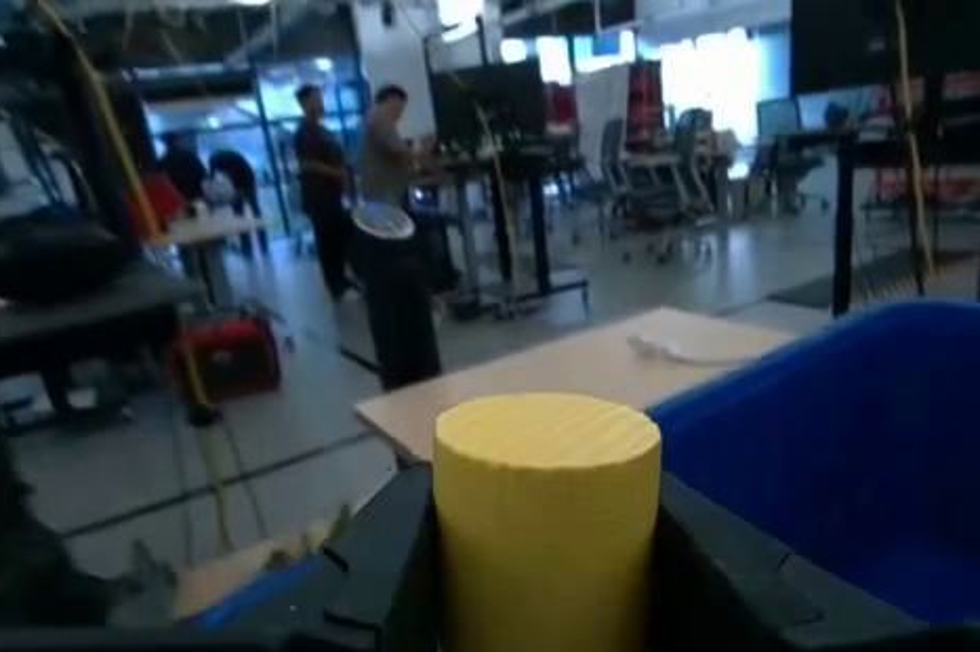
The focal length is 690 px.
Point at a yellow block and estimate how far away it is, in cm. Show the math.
Position in the image: (545, 455)
Endpoints: (444, 575), (646, 575)
Span in pixels = 646 − 444 = 202 px
Actual span ≈ 2.6 cm
Distance = focal length × actual span / span in pixels = 690 × 2.6 / 202 = 8.9 cm
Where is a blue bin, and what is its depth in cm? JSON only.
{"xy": [913, 442], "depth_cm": 51.5}
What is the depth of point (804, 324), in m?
3.028
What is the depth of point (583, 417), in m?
0.096
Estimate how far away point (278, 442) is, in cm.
277.6
